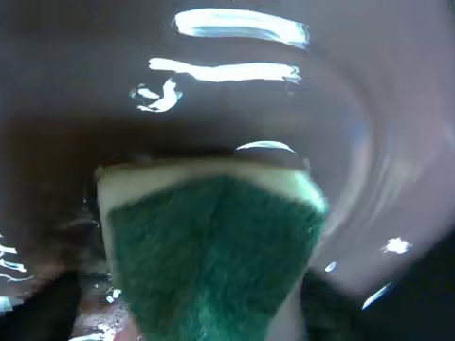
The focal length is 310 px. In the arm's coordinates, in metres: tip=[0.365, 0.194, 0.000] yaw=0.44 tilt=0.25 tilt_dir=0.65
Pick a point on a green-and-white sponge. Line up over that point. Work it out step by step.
Green-and-white sponge: pixel (212, 246)
Going straight down, the gripper lands at: (186, 280)
Offset right in the picture: about 0.005 m
Offset up in the picture: about 0.016 m
Picture right, in the arm's axes = (cos(yaw), sin(yaw)) = (cos(0.44), sin(0.44)) = (0.905, 0.426)
Picture up, in the arm's axes = (-sin(yaw), cos(yaw)) = (-0.426, 0.905)
Move = offset right * picture right + offset up * picture up = 0.005 * (0.905, 0.426) + 0.016 * (-0.426, 0.905) = (-0.002, 0.017) m
Goal = tip + move = (0.365, 0.194) + (-0.002, 0.017) = (0.363, 0.211) m
Length of the move = sqrt((-0.002)^2 + 0.017^2) = 0.017 m
Lined up before the move (within 0.02 m)? 0.017 < 0.02, so yes
